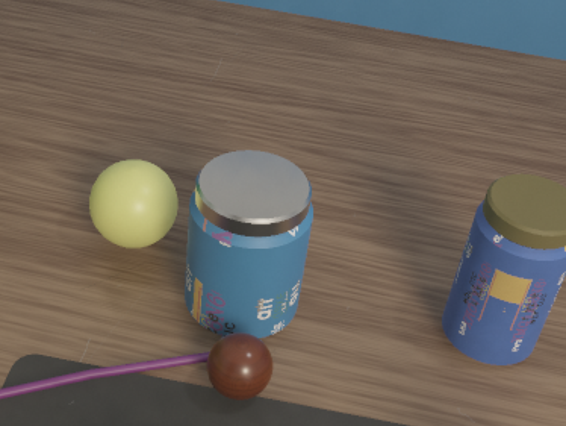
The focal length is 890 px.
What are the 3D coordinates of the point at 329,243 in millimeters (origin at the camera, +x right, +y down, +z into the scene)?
(36, 24, 708)

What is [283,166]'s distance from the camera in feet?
1.950

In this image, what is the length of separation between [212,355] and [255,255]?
0.069 metres

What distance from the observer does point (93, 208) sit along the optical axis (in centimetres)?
64.7

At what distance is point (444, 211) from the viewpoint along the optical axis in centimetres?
75.5

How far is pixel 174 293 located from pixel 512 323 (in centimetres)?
23.6

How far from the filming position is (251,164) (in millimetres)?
592

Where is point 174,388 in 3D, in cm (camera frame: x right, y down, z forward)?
(-7.1, 11.5, 57.8)

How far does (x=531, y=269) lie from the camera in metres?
0.563

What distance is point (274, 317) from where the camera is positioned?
60.8 centimetres

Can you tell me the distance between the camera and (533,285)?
57.3 centimetres

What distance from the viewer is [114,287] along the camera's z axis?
64.4 centimetres

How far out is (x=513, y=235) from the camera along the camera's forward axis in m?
0.556

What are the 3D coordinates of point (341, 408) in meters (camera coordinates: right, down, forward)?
(0.038, 0.128, 0.584)

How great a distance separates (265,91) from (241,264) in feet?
1.111
